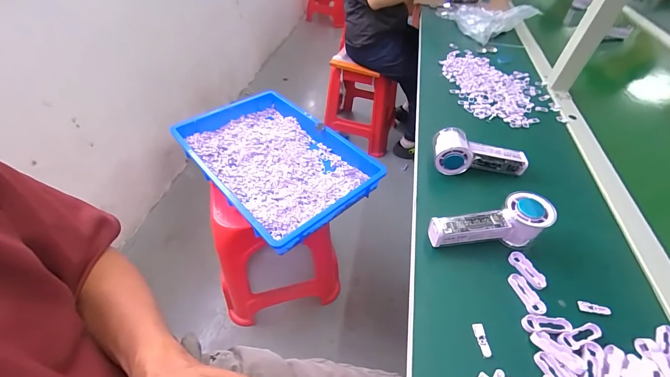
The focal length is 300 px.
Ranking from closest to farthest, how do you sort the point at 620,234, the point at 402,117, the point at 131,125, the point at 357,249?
1. the point at 620,234
2. the point at 131,125
3. the point at 357,249
4. the point at 402,117

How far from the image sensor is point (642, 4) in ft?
4.030

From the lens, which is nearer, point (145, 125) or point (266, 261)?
point (266, 261)

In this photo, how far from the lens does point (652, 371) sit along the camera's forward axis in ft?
0.996

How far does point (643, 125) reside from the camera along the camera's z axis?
1225 millimetres

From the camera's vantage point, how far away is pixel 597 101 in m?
1.477

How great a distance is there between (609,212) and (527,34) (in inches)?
25.26

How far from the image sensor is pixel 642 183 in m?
1.048

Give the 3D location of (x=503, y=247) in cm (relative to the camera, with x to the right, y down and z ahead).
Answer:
(23.3, 8.2, 41.6)

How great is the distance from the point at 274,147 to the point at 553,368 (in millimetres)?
763

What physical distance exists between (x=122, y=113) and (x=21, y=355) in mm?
1191

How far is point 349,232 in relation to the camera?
1497 mm

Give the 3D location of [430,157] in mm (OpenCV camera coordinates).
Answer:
(173, -56, 543)

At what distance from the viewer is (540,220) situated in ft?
1.242

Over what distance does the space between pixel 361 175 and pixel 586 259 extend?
0.519 meters

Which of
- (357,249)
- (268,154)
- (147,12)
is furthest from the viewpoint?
(357,249)

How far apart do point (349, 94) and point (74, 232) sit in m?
1.536

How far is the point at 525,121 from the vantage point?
61.0 centimetres

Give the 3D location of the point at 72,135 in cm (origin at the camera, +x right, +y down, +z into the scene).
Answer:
(-76.6, -15.4, 87.5)

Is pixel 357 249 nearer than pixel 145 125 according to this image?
No

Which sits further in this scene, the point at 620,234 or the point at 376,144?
the point at 376,144

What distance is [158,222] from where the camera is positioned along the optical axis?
126.7cm

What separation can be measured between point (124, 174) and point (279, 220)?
87.5cm
